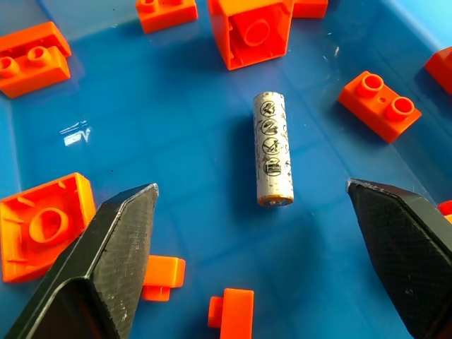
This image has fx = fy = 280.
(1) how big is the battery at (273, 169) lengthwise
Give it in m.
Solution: around 0.05 meters
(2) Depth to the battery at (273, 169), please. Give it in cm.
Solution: around 10 centimeters
